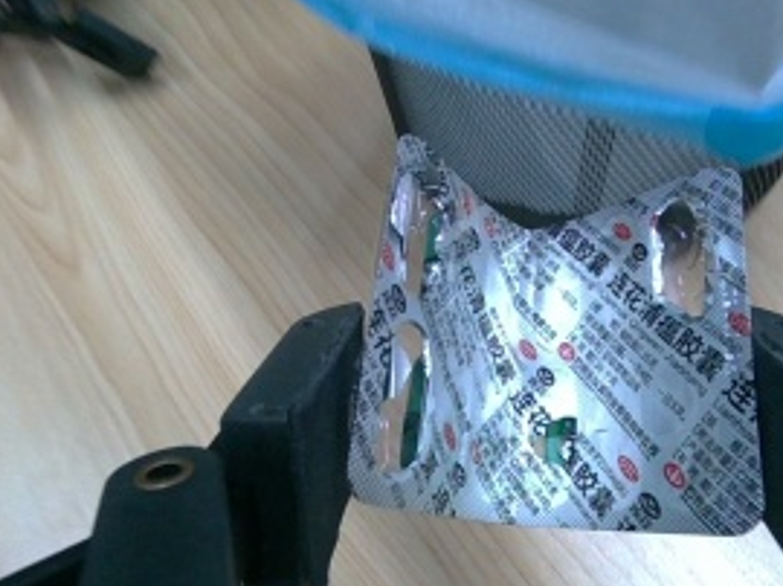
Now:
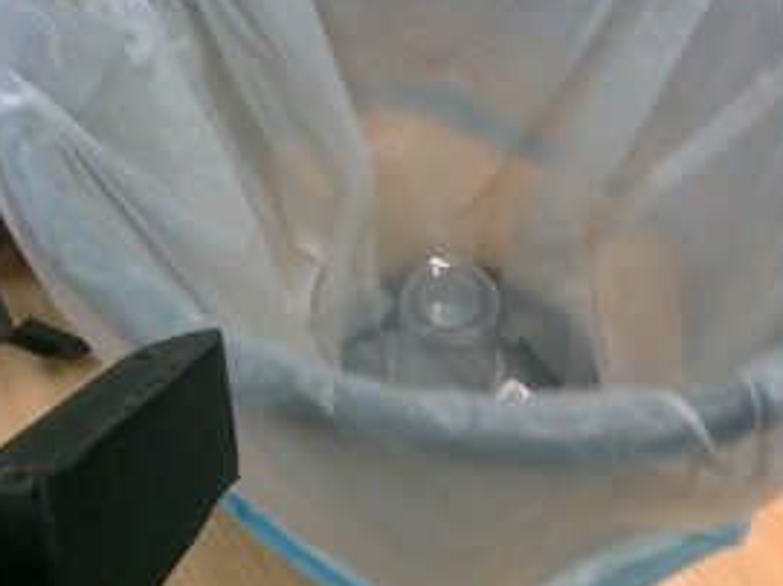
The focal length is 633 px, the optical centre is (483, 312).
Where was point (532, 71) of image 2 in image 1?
out of view
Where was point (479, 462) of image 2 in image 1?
out of view
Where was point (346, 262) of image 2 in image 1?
out of view
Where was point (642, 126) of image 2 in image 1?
out of view
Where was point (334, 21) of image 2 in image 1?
out of view
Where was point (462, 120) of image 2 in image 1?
out of view
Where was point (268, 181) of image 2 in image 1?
out of view
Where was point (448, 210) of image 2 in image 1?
out of view
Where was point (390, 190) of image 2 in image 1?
out of view
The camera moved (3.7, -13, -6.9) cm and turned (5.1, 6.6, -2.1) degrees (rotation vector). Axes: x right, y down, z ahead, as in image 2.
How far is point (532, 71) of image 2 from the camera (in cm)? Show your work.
Same point in image 1: out of view, so can't triangulate
Estimated depth ≈ 28.4 cm
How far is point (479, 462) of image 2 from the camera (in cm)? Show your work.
Same point in image 1: out of view, so can't triangulate
Estimated depth ≈ 10.2 cm
